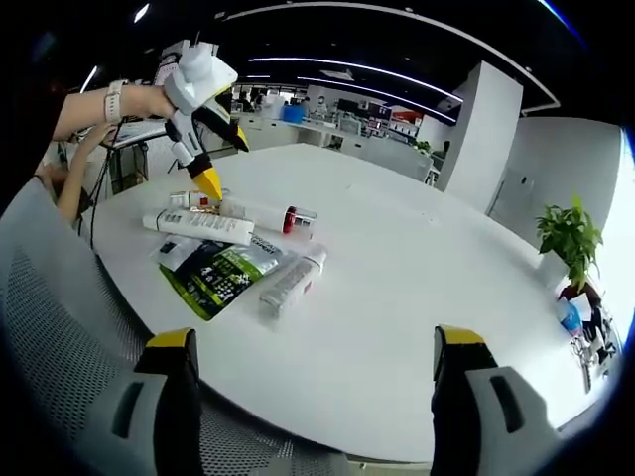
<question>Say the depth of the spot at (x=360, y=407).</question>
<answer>It's 13.6 cm away.</answer>
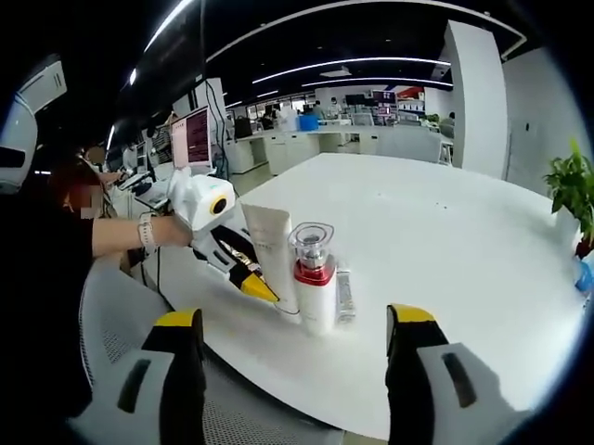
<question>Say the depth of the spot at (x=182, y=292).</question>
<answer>It's 33.6 cm away.</answer>
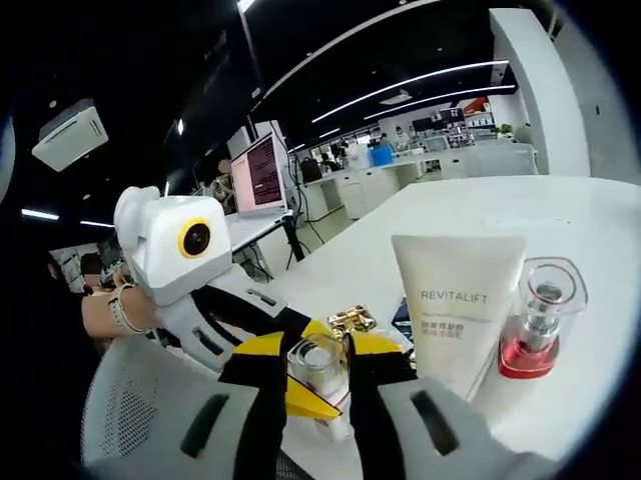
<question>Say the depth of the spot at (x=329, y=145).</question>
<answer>It's 506.7 cm away.</answer>
